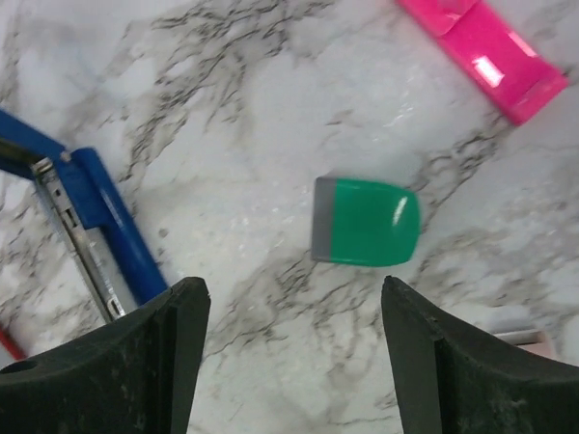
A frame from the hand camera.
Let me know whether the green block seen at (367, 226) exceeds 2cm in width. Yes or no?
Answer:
Yes.
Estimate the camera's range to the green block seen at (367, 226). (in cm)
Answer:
~20.3cm.
